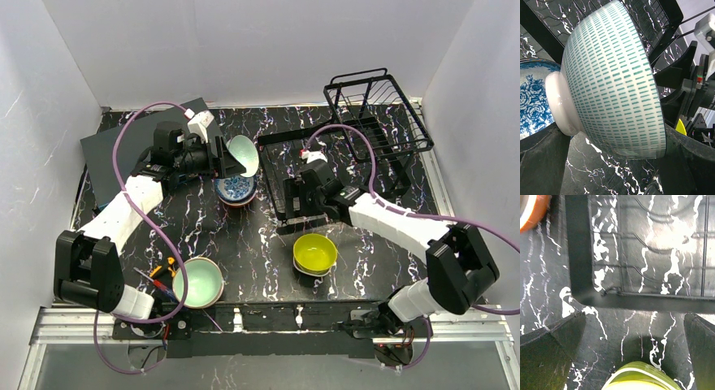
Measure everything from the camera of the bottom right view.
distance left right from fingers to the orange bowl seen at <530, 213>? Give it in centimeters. 10.2 centimeters left.
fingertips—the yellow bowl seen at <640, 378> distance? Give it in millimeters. 76 millimeters.
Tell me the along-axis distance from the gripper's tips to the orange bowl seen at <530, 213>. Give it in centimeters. 9.1 centimeters.
